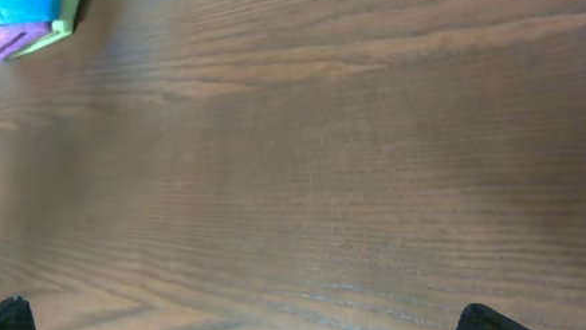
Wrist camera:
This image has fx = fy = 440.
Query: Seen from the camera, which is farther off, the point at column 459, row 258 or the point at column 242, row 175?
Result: the point at column 242, row 175
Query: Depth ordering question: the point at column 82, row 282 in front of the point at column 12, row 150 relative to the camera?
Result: yes
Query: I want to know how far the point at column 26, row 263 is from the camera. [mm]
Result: 403mm
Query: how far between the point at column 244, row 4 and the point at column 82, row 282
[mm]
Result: 288mm
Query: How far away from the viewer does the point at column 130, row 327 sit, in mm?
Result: 320mm
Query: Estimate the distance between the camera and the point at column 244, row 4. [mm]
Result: 396mm
